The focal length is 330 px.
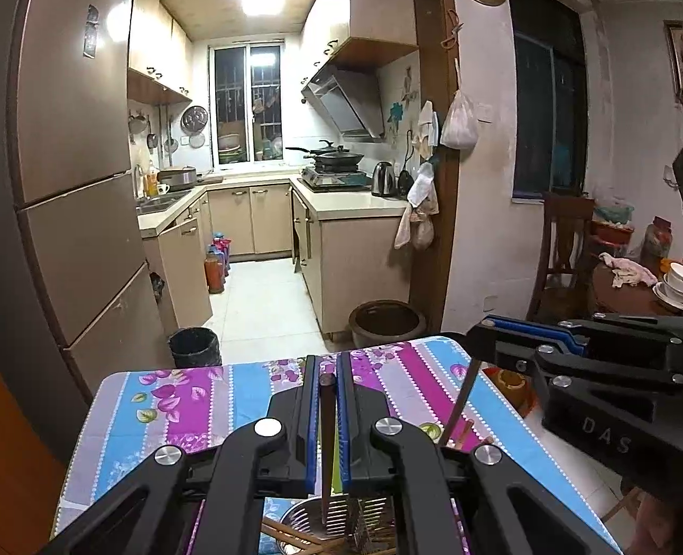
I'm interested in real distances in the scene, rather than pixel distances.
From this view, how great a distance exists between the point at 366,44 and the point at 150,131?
214.7 cm

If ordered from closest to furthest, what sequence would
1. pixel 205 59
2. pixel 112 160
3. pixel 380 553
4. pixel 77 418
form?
pixel 380 553, pixel 77 418, pixel 112 160, pixel 205 59

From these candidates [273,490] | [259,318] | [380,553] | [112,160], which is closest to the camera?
[273,490]

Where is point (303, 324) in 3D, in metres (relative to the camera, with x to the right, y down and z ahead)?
(-0.248, 0.304, 2.094)

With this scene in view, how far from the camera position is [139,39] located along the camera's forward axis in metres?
1.21

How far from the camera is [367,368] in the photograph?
619mm

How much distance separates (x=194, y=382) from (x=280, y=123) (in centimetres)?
319.0

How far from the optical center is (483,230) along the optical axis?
1.48 metres

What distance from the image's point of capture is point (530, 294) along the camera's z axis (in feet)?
5.83

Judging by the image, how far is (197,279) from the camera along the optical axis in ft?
6.00

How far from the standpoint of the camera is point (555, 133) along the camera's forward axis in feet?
4.87

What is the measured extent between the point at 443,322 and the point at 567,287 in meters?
0.91

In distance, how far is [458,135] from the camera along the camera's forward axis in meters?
1.20

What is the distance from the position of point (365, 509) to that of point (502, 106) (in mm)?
1610

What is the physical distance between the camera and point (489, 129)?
127.7cm

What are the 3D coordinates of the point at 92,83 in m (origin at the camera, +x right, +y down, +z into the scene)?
(-0.686, -0.547, 0.586)

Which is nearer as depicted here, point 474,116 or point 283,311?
point 474,116

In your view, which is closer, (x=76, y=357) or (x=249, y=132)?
(x=76, y=357)

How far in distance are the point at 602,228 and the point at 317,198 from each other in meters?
1.75

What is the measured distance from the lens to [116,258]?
0.83m

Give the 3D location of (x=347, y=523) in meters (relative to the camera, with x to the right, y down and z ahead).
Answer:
(0.009, 0.258, 0.271)

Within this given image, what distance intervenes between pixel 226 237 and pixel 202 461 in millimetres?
3067

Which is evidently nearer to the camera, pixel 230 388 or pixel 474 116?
pixel 230 388
